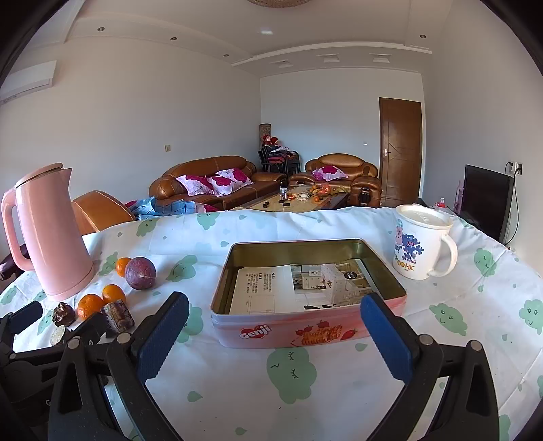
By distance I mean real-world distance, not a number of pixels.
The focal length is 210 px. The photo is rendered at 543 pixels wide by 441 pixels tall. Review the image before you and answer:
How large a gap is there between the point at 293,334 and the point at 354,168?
379.4cm

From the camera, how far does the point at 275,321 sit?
0.565 ft

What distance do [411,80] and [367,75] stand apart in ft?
3.139

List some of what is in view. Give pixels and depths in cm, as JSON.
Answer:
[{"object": "white lidded mug", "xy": [421, 243], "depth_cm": 24.1}, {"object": "open pink tin", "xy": [307, 327], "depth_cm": 17.7}, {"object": "white cloth", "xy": [291, 392], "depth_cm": 13.8}]

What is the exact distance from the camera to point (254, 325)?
0.568 ft

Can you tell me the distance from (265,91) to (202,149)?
2.351 m

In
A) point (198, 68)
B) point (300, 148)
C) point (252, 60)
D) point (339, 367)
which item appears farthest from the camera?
point (300, 148)

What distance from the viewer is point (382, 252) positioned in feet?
1.117

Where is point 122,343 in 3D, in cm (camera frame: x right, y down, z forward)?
(-5.8, 4.2, 5.5)

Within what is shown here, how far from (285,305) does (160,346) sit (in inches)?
7.51

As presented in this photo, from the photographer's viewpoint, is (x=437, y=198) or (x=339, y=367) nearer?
(x=339, y=367)

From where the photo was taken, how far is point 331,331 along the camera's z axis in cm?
18.0

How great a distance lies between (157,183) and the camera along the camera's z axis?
2.295 m

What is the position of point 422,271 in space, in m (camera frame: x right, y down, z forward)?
(0.227, 0.058, 0.258)

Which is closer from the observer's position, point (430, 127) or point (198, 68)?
point (198, 68)

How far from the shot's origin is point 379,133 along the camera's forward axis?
3413 millimetres

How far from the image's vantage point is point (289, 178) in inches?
138.35

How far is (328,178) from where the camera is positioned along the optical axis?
3291 mm
